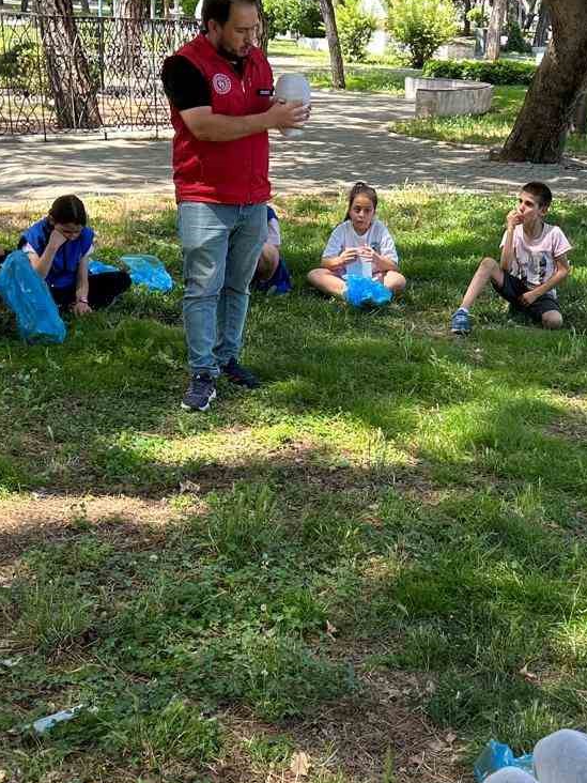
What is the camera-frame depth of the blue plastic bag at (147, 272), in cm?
760.5
